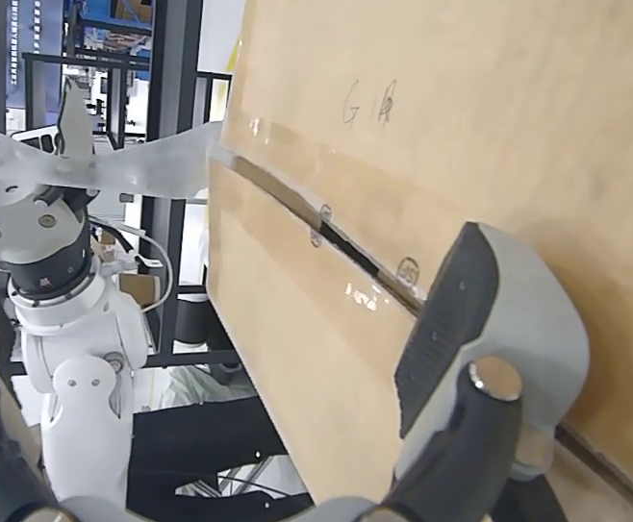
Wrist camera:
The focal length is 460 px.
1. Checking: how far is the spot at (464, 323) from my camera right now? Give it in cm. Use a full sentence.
In this image, the depth of the spot at (464, 323) is roughly 8.8 cm.
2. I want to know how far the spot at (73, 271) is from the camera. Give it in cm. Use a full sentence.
The spot at (73, 271) lies at roughly 32.4 cm from the camera.
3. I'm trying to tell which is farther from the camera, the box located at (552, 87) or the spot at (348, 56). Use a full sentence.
Comparing the box located at (552, 87) with the spot at (348, 56), the object at greater depth is the spot at (348, 56).
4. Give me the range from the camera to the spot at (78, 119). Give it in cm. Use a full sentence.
The estimated depth of the spot at (78, 119) from the camera is 26.3 cm.
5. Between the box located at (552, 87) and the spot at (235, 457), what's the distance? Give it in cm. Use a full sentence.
The segment joining the box located at (552, 87) and the spot at (235, 457) has a length of 112.7 cm.
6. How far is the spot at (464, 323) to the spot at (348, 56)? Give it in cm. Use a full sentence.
The direct distance between the spot at (464, 323) and the spot at (348, 56) works out to 11.3 cm.
